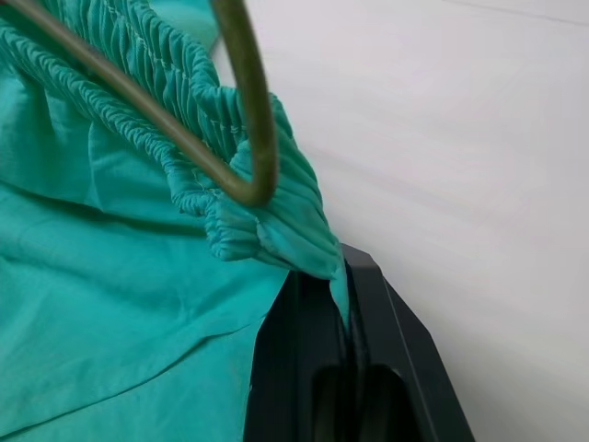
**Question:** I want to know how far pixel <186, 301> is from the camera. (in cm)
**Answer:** 12

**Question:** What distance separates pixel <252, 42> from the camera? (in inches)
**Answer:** 2

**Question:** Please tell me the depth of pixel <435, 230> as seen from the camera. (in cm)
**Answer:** 16

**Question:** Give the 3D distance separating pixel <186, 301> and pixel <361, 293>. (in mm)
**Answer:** 78

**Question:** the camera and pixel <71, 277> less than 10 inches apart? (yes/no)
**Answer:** yes

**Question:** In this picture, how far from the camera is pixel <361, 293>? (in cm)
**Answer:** 7

